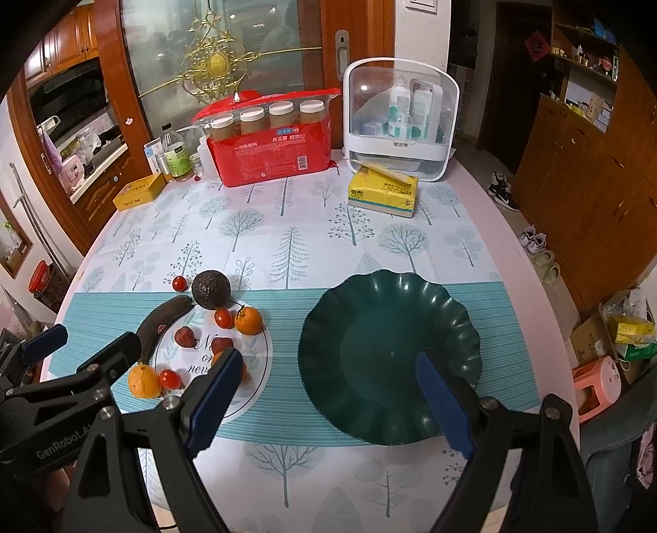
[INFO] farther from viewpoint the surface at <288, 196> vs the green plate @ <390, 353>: the surface at <288, 196>
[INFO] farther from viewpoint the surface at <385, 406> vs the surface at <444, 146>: the surface at <444, 146>
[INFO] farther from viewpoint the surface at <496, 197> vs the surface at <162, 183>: the surface at <496, 197>
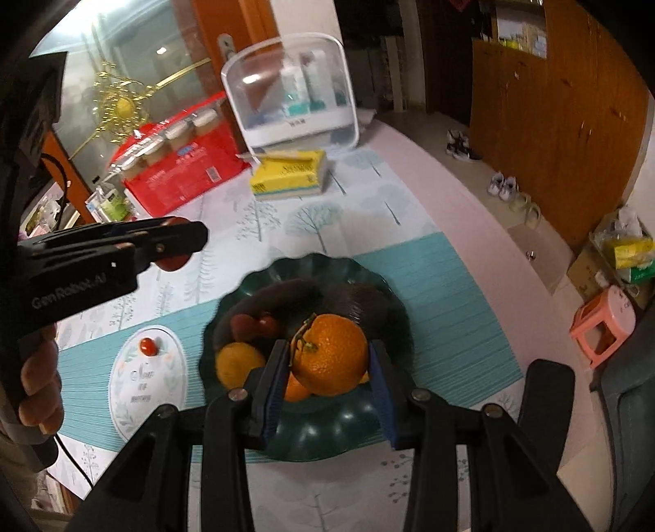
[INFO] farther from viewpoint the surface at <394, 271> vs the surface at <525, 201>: the surface at <525, 201>
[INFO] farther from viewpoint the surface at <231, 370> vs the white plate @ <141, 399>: the white plate @ <141, 399>
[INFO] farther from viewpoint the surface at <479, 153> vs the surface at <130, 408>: the surface at <479, 153>
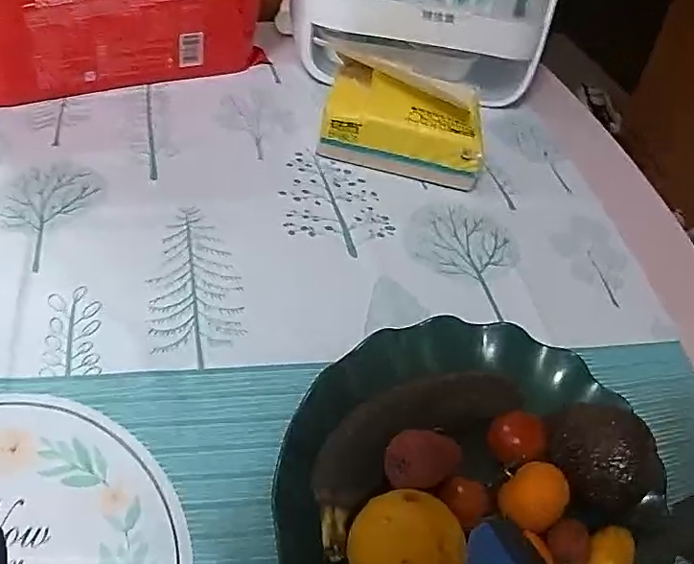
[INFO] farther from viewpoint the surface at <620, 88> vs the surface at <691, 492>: the surface at <620, 88>
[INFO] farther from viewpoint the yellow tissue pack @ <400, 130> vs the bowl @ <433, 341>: the yellow tissue pack
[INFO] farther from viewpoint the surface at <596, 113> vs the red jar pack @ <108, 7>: the surface at <596, 113>
